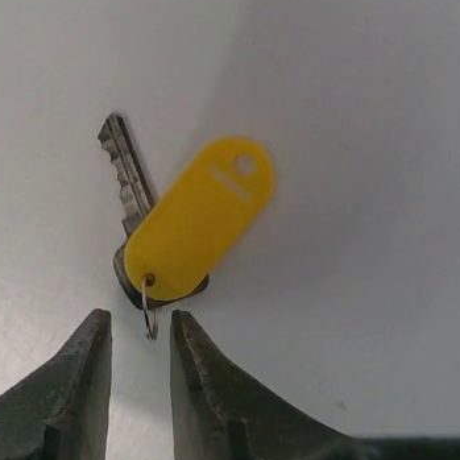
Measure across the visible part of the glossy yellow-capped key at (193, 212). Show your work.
Actual span ~ 2.2 cm
Endpoints: (168, 191), (233, 245)
Span in pixels = sqrt((233 - 168)**2 + (245 - 191)**2) = 85 px
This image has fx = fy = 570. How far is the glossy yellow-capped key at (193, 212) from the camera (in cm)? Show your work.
Depth = focal length * actual span / span in pixels = 570 * 2.2 / 85 = 14.8 cm
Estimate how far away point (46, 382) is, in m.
0.09
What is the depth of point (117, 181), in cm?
15.3
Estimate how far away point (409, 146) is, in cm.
14.4
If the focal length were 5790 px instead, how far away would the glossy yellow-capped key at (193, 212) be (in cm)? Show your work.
Depth = focal length * actual span / span in pixels = 5790 * 2.2 / 85 = 149.9 cm
